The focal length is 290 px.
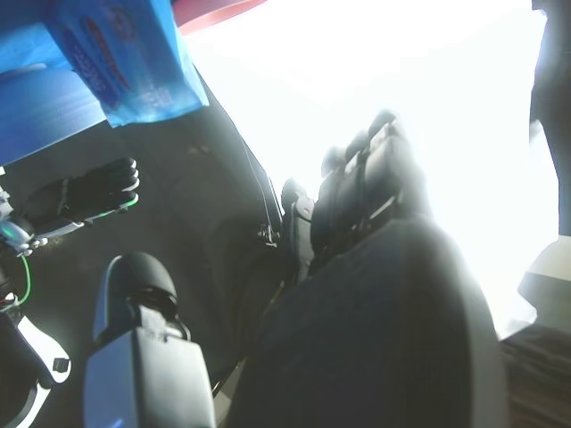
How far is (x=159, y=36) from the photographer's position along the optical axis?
0.130 metres
